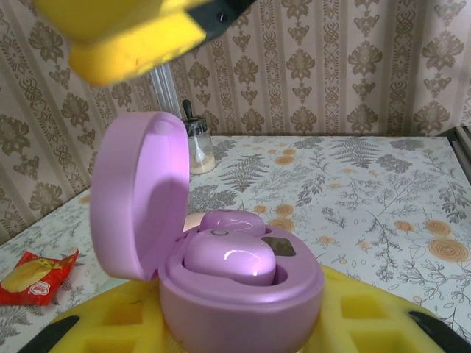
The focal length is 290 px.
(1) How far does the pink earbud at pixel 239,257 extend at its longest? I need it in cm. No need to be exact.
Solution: 2 cm
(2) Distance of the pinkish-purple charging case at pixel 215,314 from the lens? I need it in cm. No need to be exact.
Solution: 5 cm
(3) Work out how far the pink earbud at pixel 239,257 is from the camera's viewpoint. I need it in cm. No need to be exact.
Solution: 6 cm
